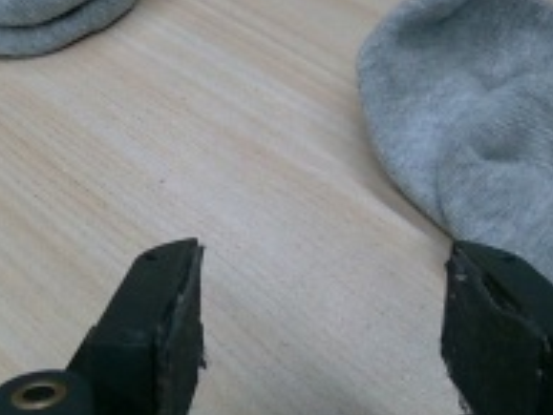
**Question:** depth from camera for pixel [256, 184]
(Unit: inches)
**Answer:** 6.3 inches

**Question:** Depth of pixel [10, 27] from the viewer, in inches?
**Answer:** 7.4 inches

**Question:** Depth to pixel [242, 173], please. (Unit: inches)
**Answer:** 6.4 inches

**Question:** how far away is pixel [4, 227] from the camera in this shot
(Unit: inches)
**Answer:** 6.0 inches

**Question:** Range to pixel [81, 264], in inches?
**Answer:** 5.8 inches

